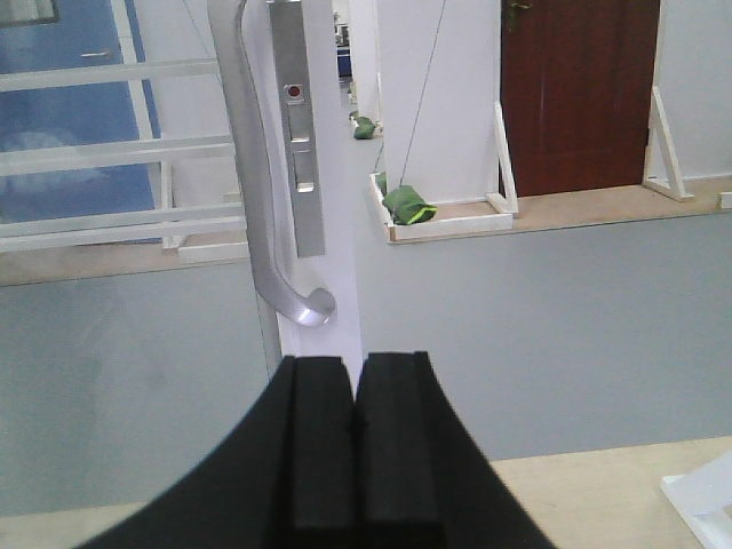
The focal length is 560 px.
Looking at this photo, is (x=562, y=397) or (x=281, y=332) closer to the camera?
(x=281, y=332)

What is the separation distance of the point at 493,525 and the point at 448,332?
2028 millimetres

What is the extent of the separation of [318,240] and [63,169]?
0.799 feet

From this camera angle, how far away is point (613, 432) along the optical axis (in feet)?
4.818

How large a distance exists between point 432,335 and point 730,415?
898mm

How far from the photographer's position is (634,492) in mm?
1261

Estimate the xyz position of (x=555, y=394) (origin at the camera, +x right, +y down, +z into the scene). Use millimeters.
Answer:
(589, 426, 1650)

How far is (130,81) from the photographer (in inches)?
19.99

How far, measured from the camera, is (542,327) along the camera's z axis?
2018mm

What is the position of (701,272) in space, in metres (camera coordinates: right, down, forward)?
(1.419, 0.102, 2.315)

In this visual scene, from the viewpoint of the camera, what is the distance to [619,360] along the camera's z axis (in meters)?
1.787

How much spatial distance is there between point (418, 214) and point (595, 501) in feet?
6.046

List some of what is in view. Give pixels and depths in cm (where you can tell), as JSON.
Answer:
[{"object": "dark red door", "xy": [578, 92]}, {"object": "lock plate", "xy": [300, 126], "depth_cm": 48.6}, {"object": "curved grey handle", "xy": [265, 172], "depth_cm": 45.5}]

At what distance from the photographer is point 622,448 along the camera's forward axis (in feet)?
4.569

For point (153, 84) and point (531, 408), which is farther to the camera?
point (531, 408)

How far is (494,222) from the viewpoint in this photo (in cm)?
298.4

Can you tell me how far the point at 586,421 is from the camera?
5.001ft

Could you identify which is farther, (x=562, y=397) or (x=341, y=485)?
(x=562, y=397)
